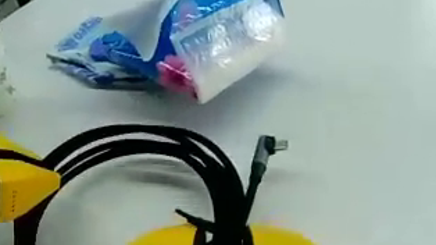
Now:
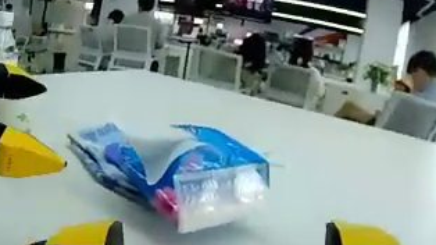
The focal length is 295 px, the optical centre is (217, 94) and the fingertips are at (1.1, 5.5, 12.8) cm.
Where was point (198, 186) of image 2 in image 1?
[204, 38]
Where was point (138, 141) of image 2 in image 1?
[118, 18]
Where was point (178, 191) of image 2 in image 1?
[182, 54]
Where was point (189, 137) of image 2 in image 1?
out of view
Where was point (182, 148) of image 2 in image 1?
[169, 2]
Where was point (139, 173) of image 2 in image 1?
[132, 54]
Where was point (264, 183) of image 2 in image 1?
[277, 13]
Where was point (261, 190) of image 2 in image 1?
[276, 22]
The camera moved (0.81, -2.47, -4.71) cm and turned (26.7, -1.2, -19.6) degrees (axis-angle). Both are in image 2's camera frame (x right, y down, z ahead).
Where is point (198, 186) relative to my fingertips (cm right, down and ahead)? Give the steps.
Same point in image 1: (204, 38)
Lens distortion: too large to triangulate
Depth ~ 23.6 cm
Right of the camera ~ -1.6 cm
Down from the camera ~ 7.7 cm
From the fingertips = (right, down, depth) - fingertips = (-1.6, 7.7, 23.6) - (1.1, 5.5, 12.8) = (-2.7, 2.2, 10.8) cm
Between the fingers? no
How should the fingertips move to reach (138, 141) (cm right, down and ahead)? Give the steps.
Same point in image 1: (118, 18)
Lens distortion: too large to triangulate
Depth ~ 27.5 cm
Right of the camera ~ -7.7 cm
Down from the camera ~ 4.6 cm
From the fingertips = (right, down, depth) - fingertips = (-7.7, 4.6, 27.5) - (1.1, 5.5, 12.8) = (-8.8, -0.9, 14.7) cm
Between the fingers? no
